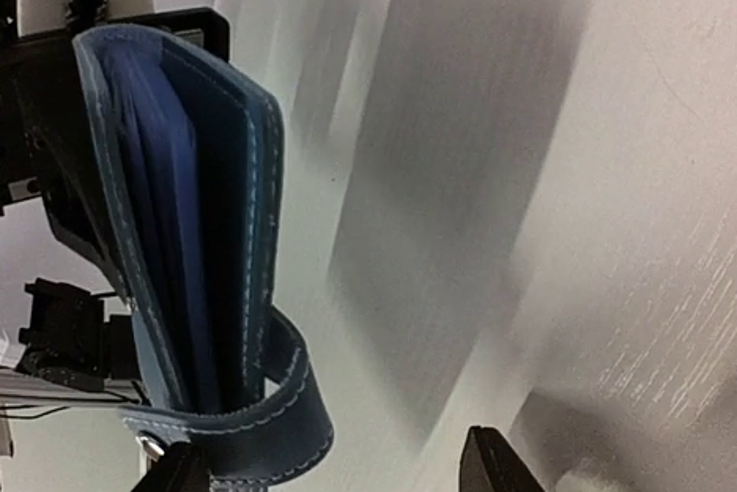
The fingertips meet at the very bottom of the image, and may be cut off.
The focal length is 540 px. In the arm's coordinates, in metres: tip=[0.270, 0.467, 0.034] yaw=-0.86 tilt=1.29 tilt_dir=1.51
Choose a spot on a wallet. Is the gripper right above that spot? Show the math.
Wallet: pixel (260, 439)
Where the gripper would land: (320, 468)
Gap right in the image ≈ 0.000 m
Gap up in the image ≈ 0.008 m
Image right, in the arm's axes = (cos(yaw), sin(yaw)) = (cos(-0.86), sin(-0.86)) = (0.652, -0.758)
Image up, in the arm's axes = (-sin(yaw), cos(yaw)) = (0.758, 0.652)
Move = gap right * image right + gap up * image up = 0.000 * (0.652, -0.758) + 0.008 * (0.758, 0.652) = (0.006, 0.005) m
Target = tip + move = (0.270, 0.467) + (0.006, 0.005) = (0.276, 0.472) m
Distance to move = sqrt(0.006^2 + 0.005^2) = 0.008 m
Lined up (within 0.02 m)? 0.008 < 0.02, so yes
